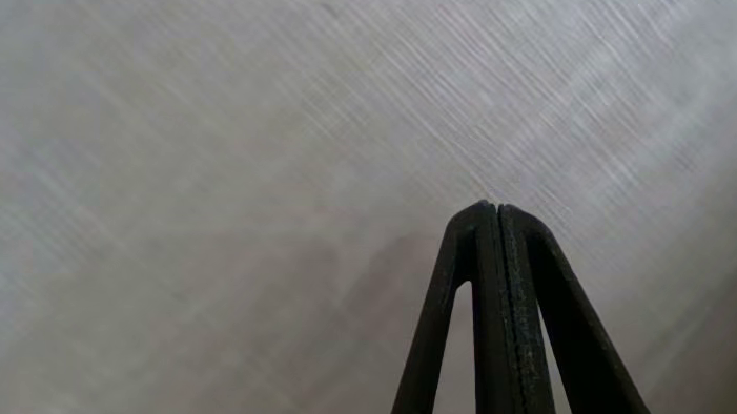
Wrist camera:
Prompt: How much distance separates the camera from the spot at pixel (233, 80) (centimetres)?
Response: ~20.1 cm.

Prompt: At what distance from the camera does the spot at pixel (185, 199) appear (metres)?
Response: ~0.208 m.

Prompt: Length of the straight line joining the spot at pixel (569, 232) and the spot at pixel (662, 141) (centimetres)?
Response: ~4.0 cm.

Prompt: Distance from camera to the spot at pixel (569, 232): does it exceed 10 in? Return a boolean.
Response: False

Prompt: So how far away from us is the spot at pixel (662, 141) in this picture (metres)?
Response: ~0.208 m.

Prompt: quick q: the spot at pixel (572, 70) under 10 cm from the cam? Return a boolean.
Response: False

